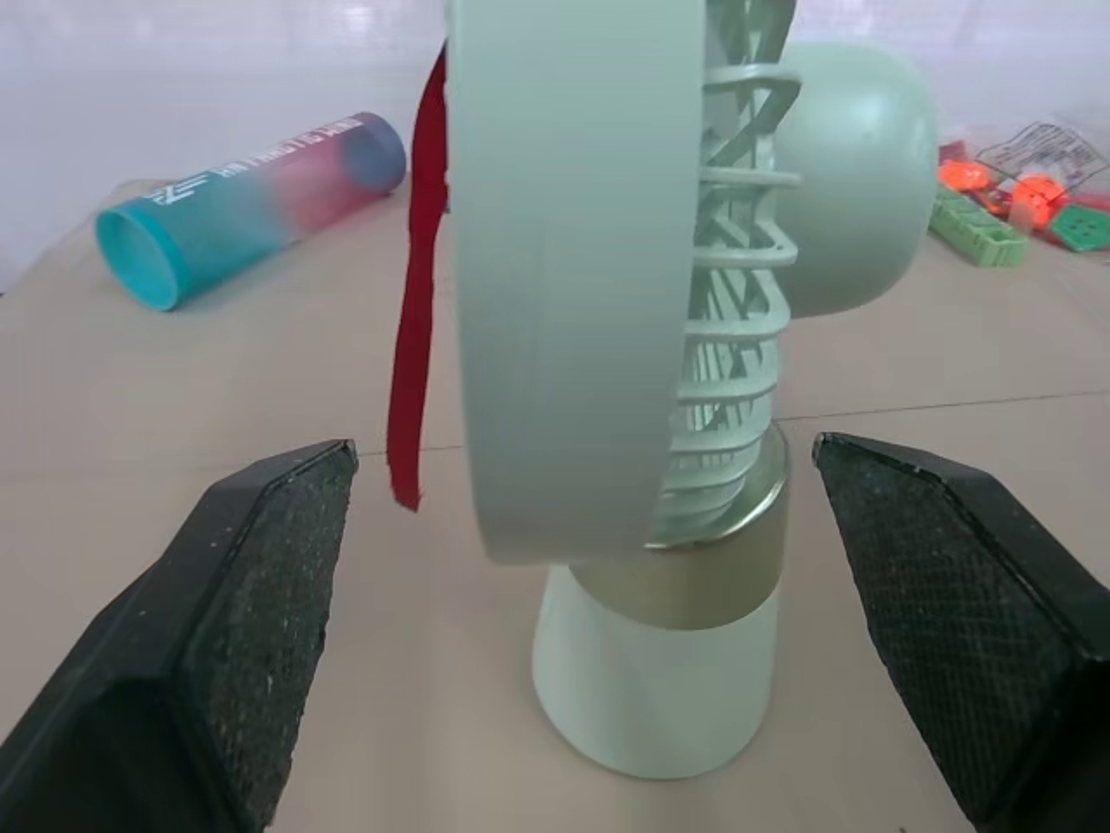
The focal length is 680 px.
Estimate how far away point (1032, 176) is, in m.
0.526
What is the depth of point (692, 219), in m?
0.062
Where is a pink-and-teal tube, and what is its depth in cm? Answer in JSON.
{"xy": [176, 242], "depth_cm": 37.6}
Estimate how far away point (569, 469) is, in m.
0.078
